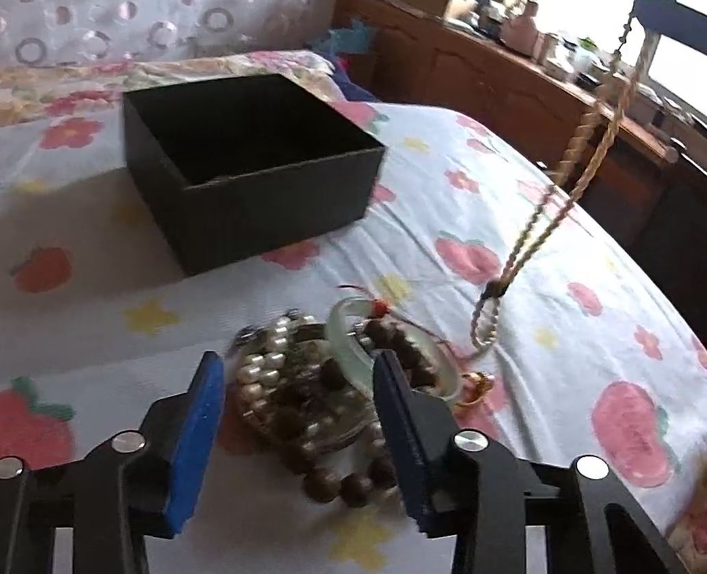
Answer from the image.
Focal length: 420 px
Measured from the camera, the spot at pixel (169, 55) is 168.9 cm away.
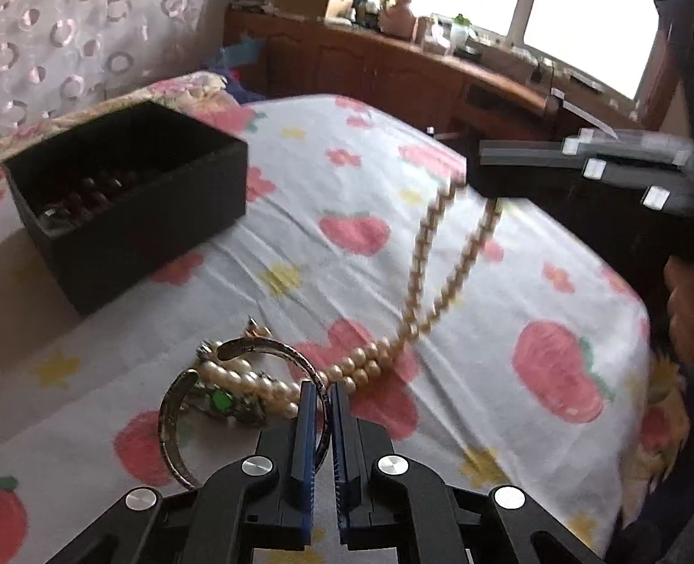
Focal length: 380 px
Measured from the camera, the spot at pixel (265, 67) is 169.8 cm away.
